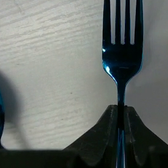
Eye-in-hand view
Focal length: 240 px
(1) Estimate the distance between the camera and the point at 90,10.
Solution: About 14.5 cm
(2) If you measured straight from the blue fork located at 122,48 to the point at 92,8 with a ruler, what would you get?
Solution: About 3.2 cm
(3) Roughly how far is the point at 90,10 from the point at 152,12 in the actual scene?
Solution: About 3.8 cm
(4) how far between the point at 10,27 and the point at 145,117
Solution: About 10.5 cm
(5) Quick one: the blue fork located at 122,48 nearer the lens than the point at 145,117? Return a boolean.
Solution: True
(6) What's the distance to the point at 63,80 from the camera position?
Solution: About 16.0 cm
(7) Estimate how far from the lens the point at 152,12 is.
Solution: About 14.0 cm
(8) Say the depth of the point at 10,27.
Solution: About 15.5 cm
